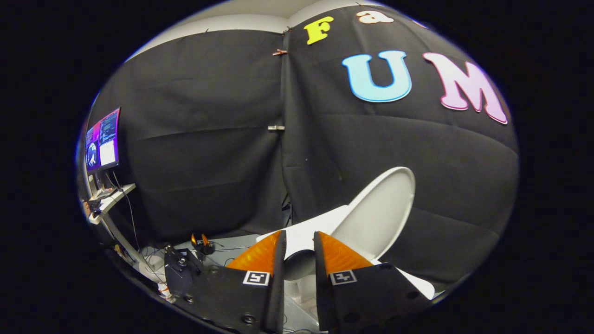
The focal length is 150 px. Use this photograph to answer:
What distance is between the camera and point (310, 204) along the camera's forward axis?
3.611 ft

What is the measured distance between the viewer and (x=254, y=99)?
84.9 cm

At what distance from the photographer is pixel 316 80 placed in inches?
32.30

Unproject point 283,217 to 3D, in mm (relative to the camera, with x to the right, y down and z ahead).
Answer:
(-146, 419, 1201)

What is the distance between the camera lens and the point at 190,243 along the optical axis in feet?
3.198

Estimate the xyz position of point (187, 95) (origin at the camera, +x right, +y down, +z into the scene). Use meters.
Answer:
(-0.672, -0.523, 0.591)

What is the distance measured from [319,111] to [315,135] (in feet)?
0.610

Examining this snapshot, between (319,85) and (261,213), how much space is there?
1164 millimetres

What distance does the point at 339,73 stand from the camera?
679mm

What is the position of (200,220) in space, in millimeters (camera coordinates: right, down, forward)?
(-777, 422, 935)

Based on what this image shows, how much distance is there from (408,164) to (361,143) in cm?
26.3

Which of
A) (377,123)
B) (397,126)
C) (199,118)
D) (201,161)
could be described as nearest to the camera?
(397,126)

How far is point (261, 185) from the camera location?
1.106 meters

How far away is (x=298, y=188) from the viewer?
1.086 m

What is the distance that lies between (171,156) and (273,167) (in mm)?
721

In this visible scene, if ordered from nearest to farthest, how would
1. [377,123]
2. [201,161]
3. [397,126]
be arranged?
[397,126] < [377,123] < [201,161]

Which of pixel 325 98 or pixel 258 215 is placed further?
pixel 258 215

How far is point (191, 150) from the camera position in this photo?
2.406 feet

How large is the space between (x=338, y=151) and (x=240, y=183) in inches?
26.55

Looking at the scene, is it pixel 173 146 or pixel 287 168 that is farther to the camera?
pixel 287 168

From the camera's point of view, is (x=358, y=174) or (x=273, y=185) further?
(x=273, y=185)

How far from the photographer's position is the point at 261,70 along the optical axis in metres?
0.811

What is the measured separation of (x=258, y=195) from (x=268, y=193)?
81 mm
